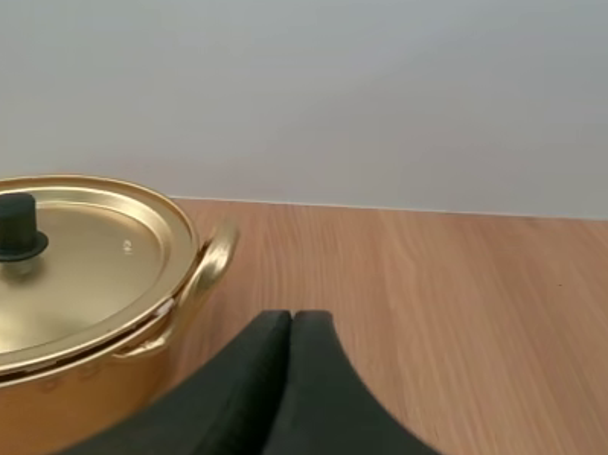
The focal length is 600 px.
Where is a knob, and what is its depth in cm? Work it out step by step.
Location: (16, 236)
Opposite edges: (12, 193), (17, 261)
Size in pixels = √((17 - 12)² + (261 - 193)²) = 68 px
Physical size ≈ 3.2 cm
Depth = focal length × physical size / size in pixels = 600 × 3.2 / 68 = 28.2 cm
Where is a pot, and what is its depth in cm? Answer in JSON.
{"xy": [32, 302], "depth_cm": 24.7}
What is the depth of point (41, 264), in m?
0.27
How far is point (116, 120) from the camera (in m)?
0.46
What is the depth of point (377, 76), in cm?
45.9
